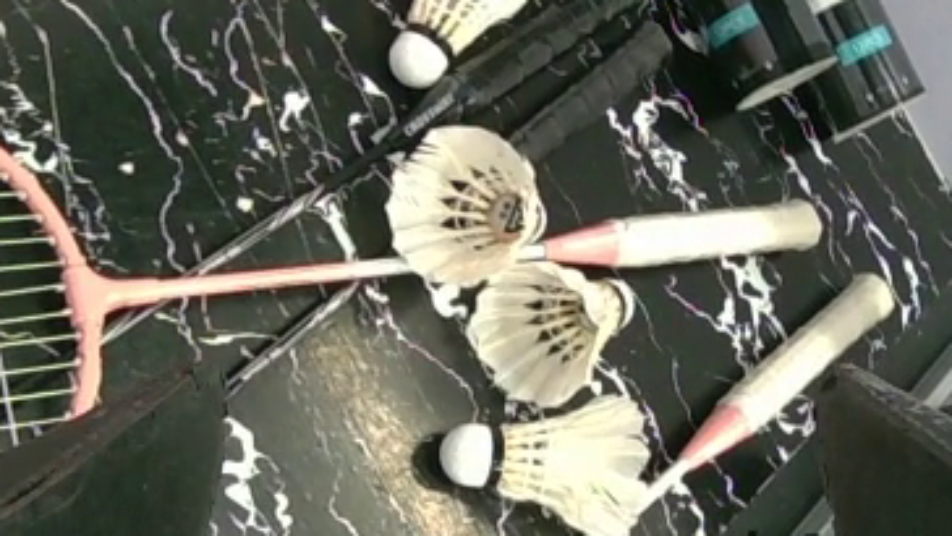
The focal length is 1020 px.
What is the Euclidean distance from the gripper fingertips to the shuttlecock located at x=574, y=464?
0.299 meters

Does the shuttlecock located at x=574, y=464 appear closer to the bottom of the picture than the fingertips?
yes

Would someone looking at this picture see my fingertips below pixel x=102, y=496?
no

